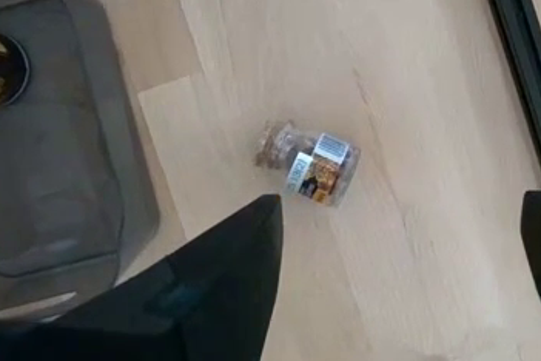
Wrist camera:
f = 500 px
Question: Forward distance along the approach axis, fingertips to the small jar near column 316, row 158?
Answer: about 17.7 cm

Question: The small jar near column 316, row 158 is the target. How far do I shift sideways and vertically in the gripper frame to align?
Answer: left by 2.9 cm; down by 6.1 cm

